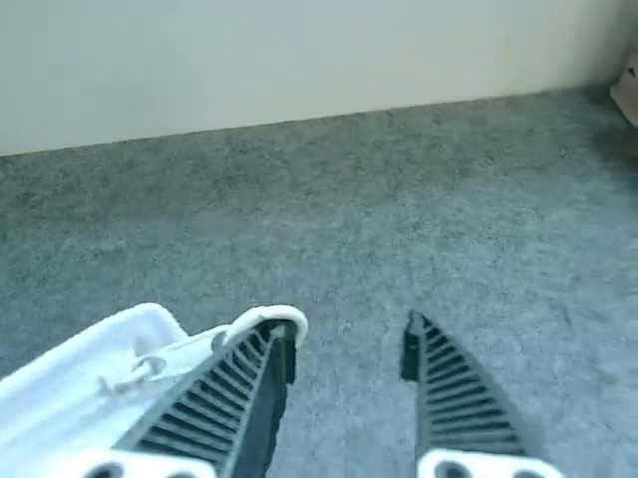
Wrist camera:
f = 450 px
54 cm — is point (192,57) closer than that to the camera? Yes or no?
yes

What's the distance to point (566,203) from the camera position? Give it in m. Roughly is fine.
Looks like 0.36 m.

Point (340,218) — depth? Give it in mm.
The camera is 356 mm from point (340,218).

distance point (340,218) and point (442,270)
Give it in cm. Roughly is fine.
I'd say 9 cm.

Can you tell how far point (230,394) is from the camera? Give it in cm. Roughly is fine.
It's 9 cm away.

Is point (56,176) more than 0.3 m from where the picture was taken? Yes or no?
yes

